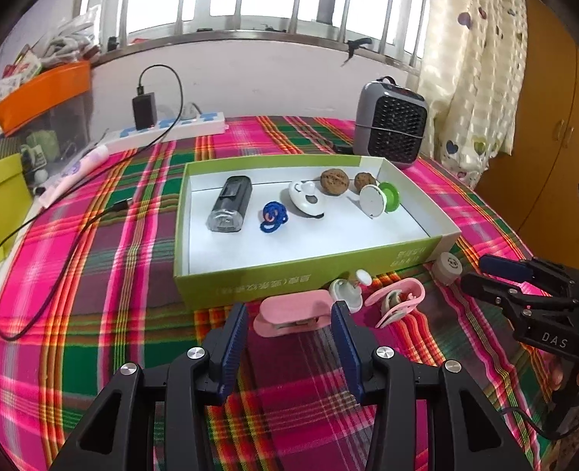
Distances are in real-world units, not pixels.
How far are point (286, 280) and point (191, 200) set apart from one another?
0.137 metres

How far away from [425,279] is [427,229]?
0.227 feet

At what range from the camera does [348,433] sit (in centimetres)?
9.1

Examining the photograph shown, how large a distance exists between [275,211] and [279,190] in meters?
0.060

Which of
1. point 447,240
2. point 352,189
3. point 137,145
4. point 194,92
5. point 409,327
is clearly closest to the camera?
point 409,327

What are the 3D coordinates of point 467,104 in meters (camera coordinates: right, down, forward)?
(0.564, -0.428, 0.500)

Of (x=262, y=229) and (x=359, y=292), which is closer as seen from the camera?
(x=359, y=292)

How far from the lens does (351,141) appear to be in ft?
1.375

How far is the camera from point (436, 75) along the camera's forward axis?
49.6cm

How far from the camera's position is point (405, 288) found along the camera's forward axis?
0.498 ft

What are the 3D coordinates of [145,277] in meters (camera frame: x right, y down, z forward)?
(-0.109, 0.030, 0.152)

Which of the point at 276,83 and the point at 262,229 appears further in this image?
the point at 276,83

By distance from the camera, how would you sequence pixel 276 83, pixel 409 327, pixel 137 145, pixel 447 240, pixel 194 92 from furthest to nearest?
pixel 276 83
pixel 194 92
pixel 137 145
pixel 447 240
pixel 409 327

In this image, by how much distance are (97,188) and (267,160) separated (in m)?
0.235

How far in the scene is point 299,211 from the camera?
0.224 meters

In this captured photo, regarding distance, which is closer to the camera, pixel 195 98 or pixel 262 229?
pixel 262 229

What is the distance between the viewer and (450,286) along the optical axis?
175 mm

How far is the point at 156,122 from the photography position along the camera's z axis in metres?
0.357

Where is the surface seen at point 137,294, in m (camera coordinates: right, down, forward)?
(-0.109, 0.041, 0.140)

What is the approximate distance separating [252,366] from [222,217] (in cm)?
11.4

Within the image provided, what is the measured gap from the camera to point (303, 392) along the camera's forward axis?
0.357 ft

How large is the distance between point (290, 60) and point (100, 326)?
2.045 feet

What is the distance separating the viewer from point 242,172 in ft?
0.775
